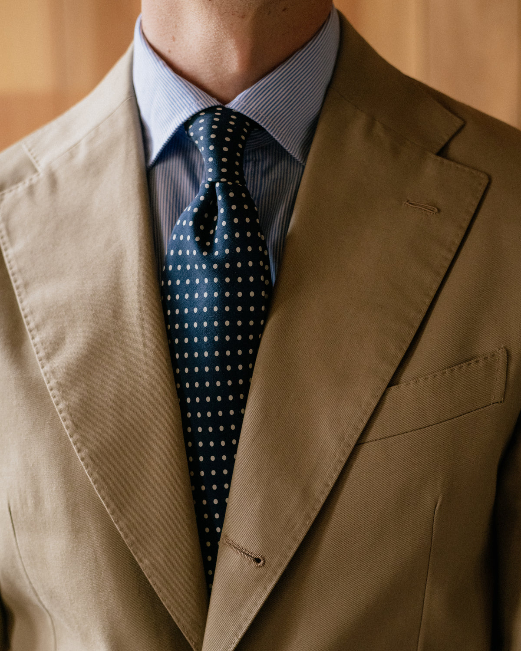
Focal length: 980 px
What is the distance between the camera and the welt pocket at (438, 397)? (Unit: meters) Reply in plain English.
0.612 m from the camera.

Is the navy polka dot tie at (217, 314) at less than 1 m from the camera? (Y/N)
Y.

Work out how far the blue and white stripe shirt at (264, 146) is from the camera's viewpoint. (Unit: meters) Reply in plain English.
Depth: 0.682 m.

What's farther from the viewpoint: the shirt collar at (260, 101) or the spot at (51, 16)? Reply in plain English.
The spot at (51, 16), it's more distant.

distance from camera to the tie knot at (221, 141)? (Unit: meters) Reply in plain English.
Somewhere near 0.650 m.

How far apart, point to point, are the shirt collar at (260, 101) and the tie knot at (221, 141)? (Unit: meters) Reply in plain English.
The distance is about 0.043 m.

